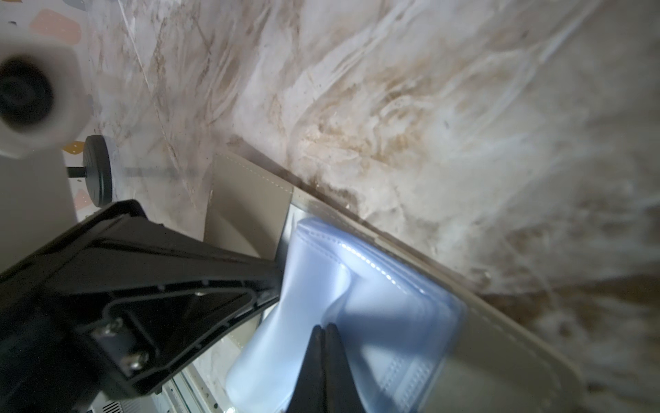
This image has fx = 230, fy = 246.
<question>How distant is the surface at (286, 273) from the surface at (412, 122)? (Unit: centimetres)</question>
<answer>around 7.6 cm</answer>
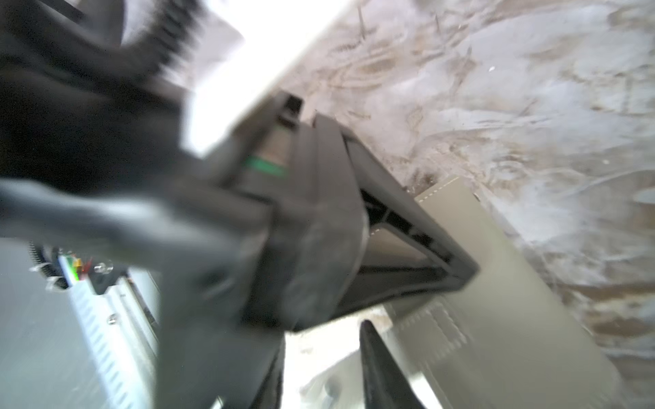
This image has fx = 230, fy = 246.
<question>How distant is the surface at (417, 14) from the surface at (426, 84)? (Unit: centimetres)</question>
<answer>around 5.1 cm</answer>
